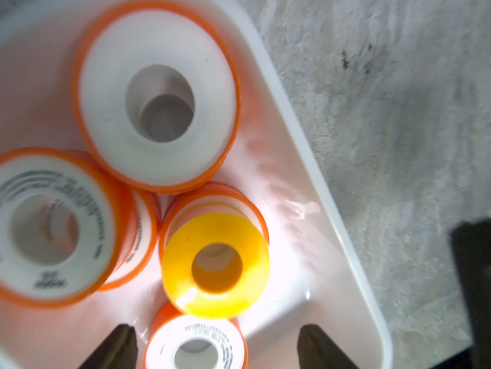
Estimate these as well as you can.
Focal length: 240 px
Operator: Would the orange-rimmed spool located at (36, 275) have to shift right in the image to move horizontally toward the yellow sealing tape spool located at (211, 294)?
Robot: yes
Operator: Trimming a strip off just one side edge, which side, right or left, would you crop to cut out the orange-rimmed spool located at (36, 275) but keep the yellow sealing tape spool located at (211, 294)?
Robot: left
